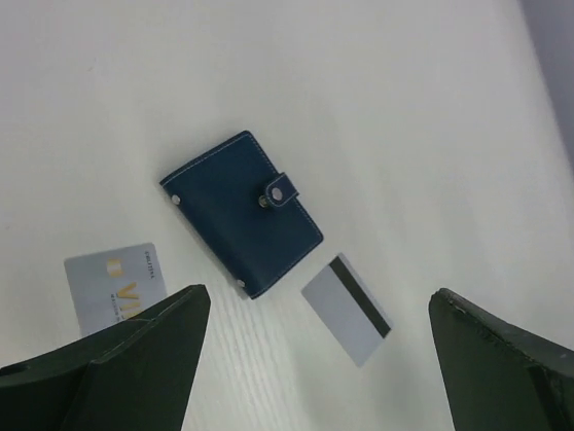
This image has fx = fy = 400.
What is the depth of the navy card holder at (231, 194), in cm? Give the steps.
True span: about 10.3 cm
Edge pixels: (202, 154), (291, 266)
Apparent span = sqrt((291 - 202)^2 + (266 - 154)^2) = 143 px
Depth = focal length * true span / apparent span = 400 * 10.3 / 143 = 28.8 cm
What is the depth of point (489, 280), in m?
0.437
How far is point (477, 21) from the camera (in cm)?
50.2
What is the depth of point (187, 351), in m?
0.129
